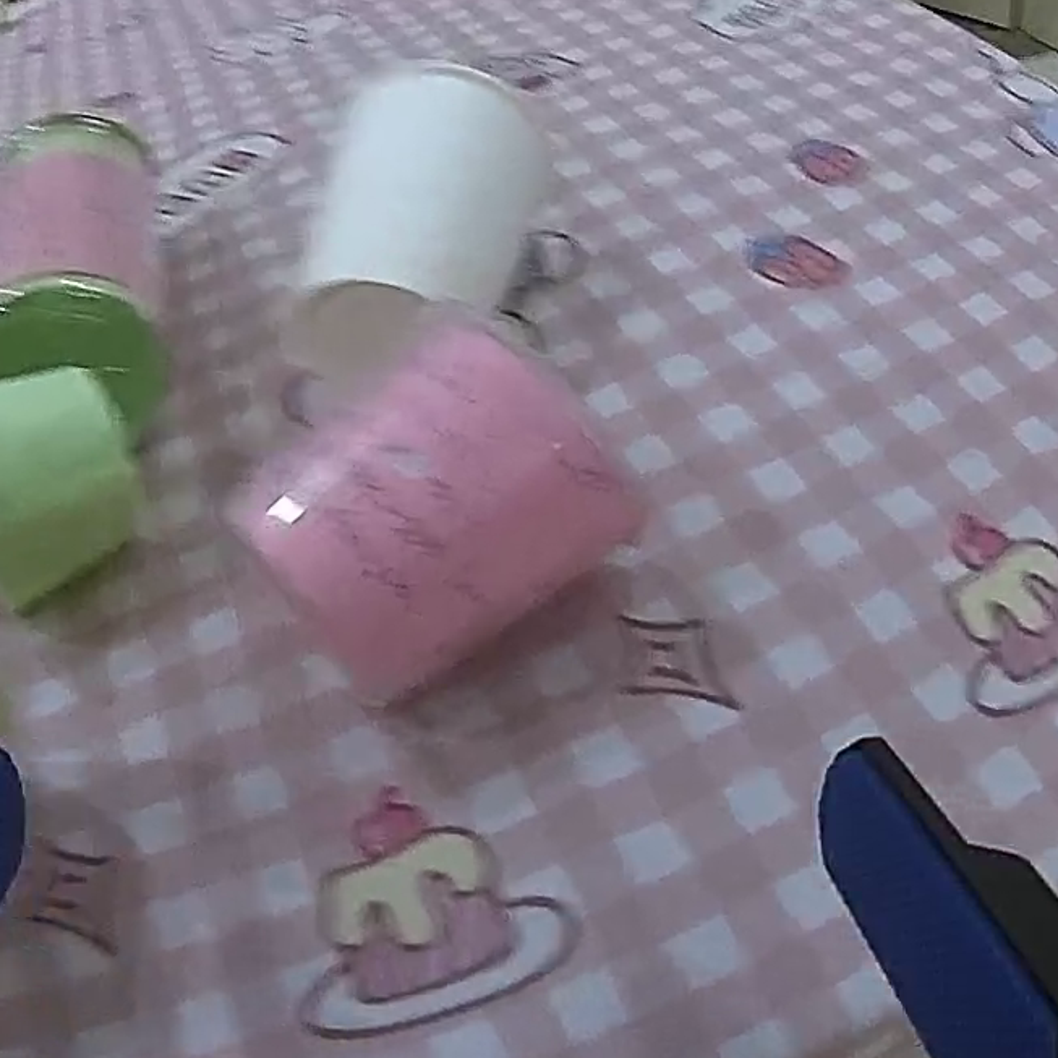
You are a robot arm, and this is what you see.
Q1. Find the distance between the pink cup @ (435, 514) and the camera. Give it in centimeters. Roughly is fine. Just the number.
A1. 19

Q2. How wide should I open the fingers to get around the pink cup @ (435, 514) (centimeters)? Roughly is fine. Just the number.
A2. 7

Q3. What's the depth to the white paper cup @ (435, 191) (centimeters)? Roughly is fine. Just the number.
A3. 26

